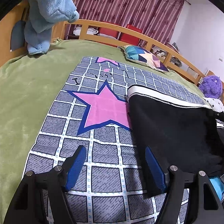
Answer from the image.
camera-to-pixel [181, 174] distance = 5.6 centimeters
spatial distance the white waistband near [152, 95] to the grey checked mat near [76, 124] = 17.2 centimeters
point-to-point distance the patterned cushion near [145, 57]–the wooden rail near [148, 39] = 37.3 centimeters
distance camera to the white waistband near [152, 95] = 23.0 centimeters
